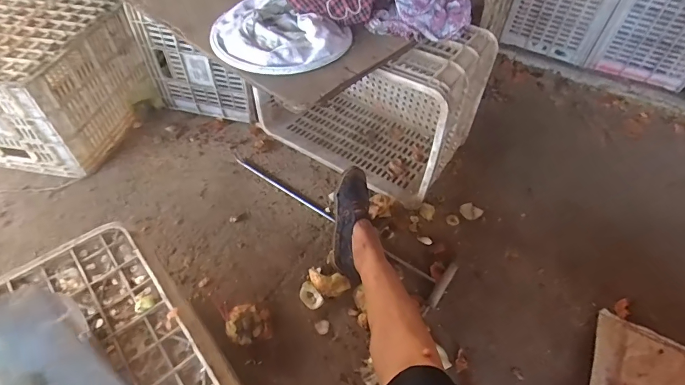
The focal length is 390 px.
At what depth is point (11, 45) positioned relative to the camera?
84.6 centimetres

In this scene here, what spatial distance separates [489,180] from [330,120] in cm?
46.3

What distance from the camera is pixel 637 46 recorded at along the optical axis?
1.13 meters

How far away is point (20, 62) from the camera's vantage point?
80.2cm

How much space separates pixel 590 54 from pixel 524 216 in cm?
63.8

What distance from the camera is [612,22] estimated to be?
1124mm

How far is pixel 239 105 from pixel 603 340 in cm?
98.5

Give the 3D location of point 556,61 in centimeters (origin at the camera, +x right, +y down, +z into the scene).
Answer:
(69.3, -42.2, 125.5)

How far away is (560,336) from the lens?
74.3 cm

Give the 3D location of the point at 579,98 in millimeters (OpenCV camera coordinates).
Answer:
(713, -284, 1168)

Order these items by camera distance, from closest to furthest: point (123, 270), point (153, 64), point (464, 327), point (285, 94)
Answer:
1. point (123, 270)
2. point (285, 94)
3. point (464, 327)
4. point (153, 64)

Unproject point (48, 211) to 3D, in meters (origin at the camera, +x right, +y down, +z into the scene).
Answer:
(-0.715, 0.046, 0.942)

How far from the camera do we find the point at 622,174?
46.89 inches

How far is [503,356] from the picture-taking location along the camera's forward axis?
709 mm

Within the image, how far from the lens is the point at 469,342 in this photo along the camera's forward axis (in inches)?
28.44

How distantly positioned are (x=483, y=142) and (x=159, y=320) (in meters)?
0.85

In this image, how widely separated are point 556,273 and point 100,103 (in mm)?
1131

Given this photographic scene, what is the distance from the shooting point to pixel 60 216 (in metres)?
0.95

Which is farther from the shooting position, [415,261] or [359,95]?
[359,95]

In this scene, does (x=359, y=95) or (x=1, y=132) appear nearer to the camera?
(x=1, y=132)

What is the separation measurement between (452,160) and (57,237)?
3.331 feet

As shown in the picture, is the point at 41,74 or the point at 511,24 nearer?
the point at 41,74

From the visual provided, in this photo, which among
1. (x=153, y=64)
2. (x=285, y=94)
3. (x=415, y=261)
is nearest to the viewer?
(x=285, y=94)
